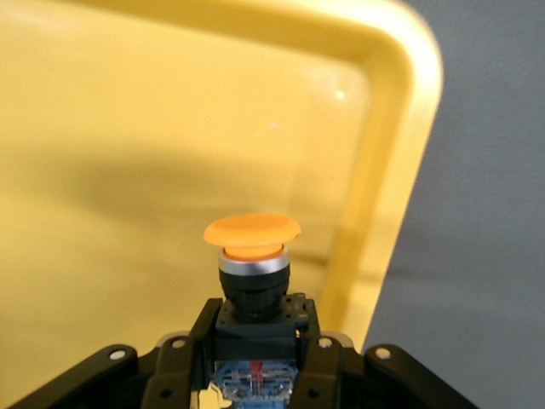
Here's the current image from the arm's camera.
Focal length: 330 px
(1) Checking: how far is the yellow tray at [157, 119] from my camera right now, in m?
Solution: About 0.178 m.
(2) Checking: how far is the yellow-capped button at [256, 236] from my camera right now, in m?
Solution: About 0.126 m.
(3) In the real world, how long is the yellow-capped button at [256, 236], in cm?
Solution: It's 3.6 cm long.
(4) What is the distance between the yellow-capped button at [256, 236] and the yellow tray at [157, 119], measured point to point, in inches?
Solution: About 3.8 in.
